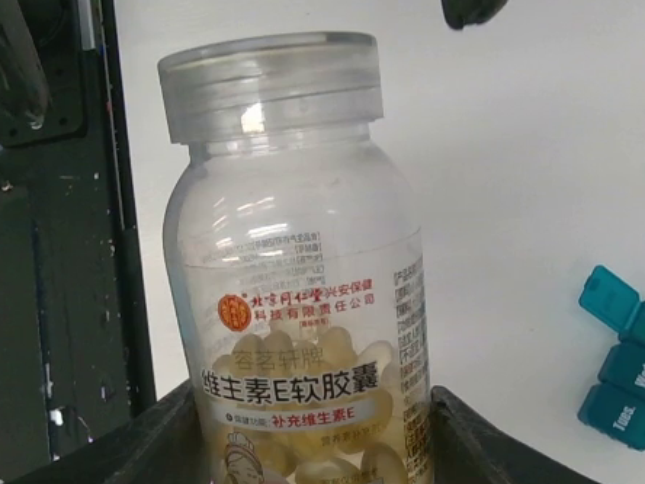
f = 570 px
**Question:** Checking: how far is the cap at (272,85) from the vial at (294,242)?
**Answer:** ~25 millimeters

